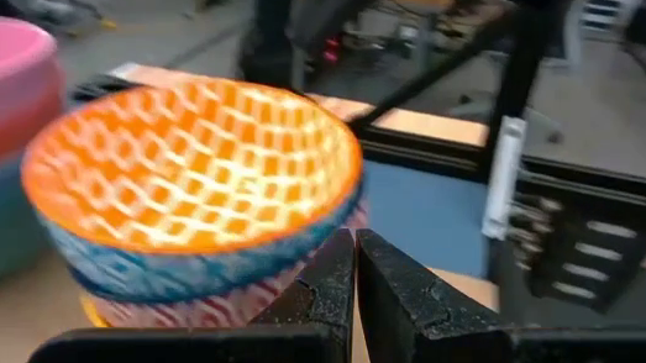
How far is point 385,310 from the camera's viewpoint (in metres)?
0.077

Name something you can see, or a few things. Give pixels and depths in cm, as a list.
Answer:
- orange-and-white checked bowl (197, 161): 20.7 cm

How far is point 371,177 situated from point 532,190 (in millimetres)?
211

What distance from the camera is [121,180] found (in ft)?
0.586

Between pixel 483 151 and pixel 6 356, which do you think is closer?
pixel 6 356

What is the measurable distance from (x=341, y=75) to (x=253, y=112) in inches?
80.99

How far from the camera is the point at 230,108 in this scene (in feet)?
0.694

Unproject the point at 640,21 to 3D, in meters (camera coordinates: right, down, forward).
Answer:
(2.205, -1.112, 2.771)

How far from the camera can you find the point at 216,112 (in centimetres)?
21.1

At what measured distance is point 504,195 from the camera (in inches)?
18.39

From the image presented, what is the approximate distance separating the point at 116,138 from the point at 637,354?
197 millimetres

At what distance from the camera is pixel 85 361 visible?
0.035 m

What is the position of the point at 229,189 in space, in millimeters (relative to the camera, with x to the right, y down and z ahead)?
(-47, 4, 201)

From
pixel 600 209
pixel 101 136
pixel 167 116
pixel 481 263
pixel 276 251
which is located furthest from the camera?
pixel 600 209

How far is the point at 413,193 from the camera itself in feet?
1.760

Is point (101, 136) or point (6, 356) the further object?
point (6, 356)

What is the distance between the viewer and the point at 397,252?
3.50 inches
